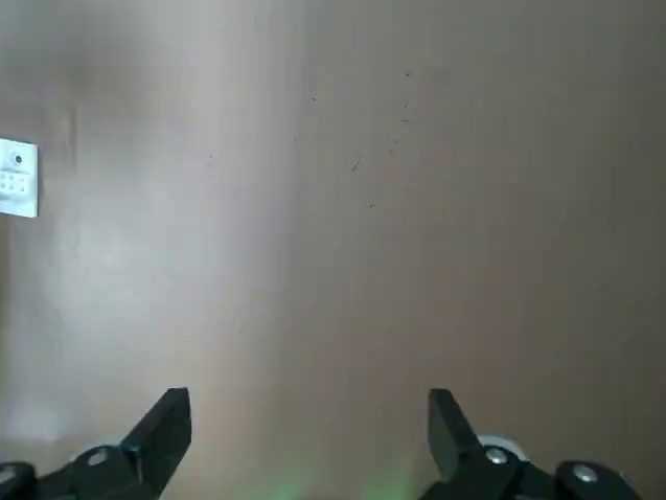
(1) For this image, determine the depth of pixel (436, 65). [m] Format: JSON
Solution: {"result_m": 0.509}
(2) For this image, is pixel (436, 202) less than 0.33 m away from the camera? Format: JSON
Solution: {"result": false}
